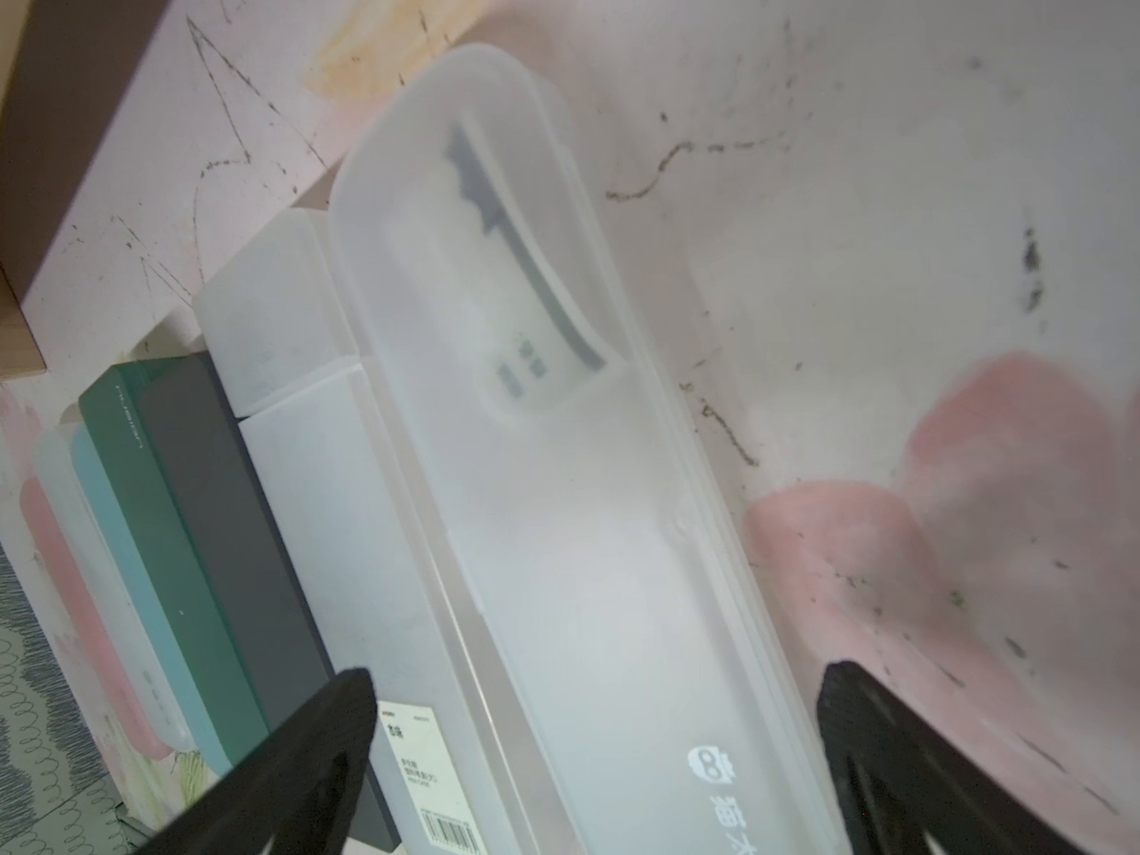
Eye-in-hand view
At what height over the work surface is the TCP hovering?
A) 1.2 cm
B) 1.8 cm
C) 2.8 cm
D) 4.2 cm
D) 4.2 cm

